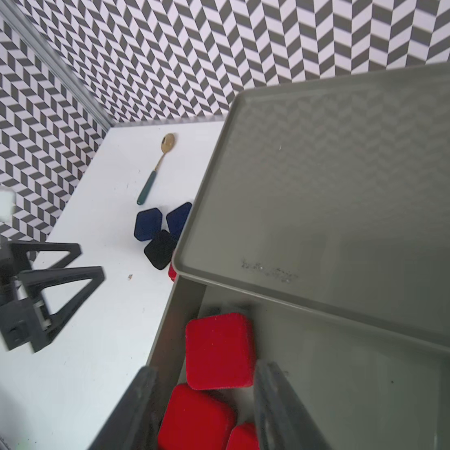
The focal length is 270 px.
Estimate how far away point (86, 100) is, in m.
0.74
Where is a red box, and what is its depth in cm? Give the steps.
Pixel: (219, 336)
Edges: (186, 354), (254, 349)
Apparent size = √((254 − 186)² + (354 − 349)²) = 68 px
Actual size ≈ 5.7 cm
Depth = focal length × actual size ÷ apparent size = 270 × 5.7 ÷ 68 = 22.6 cm
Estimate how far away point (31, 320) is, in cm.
24.6
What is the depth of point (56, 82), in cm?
68.4
